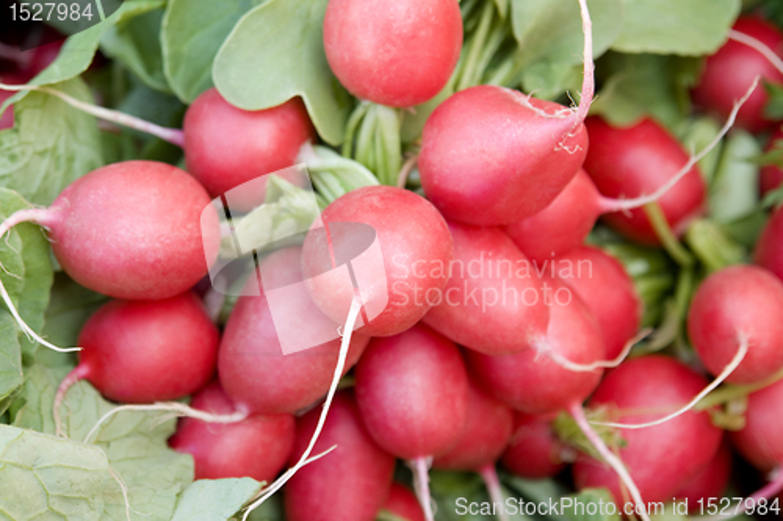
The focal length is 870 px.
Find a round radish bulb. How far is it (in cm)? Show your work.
Position in the image: (265, 352)
Opposite edges: (273, 413), (288, 247)
Size in the image = sqrt((288 - 273)**2 + (413 - 247)**2) = 167 px
Physical size ~ 3.0 cm
Distance from the camera = focal length * physical size / size in the image = 870 * 3.0 / 167 = 15.6 cm
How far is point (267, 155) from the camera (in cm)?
16.4
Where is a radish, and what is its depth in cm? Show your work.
Position in the image: (414, 398)
Opposite edges: (404, 332), (429, 520)
Size in the image = sqrt((429 - 404)**2 + (520 - 332)**2) = 190 px
Physical size ~ 3.6 cm
Distance from the camera = focal length * physical size / size in the image = 870 * 3.6 / 190 = 16.5 cm
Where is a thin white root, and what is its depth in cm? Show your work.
Position in the image: (323, 412)
Opposite edges: (246, 520), (360, 302)
Size in the image = sqrt((360 - 246)**2 + (520 - 302)**2) = 246 px
Physical size ~ 3.9 cm
Distance from the camera = focal length * physical size / size in the image = 870 * 3.9 / 246 = 13.8 cm
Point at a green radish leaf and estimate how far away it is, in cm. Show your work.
Position in the image: (215, 499)
Opposite edges: (174, 512), (260, 485)
Size in the image = sqrt((260 - 174)**2 + (512 - 485)**2) = 90 px
Physical size ~ 1.6 cm
Distance from the camera = focal length * physical size / size in the image = 870 * 1.6 / 90 = 15.5 cm
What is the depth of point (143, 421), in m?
0.168
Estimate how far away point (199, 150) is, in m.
0.165
